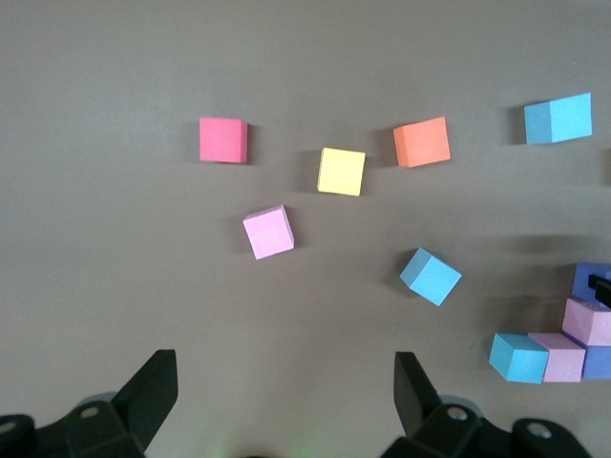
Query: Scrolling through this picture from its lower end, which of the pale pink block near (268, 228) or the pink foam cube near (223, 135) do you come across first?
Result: The pale pink block.
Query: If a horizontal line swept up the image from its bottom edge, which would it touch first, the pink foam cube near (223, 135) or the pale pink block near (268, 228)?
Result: The pale pink block.
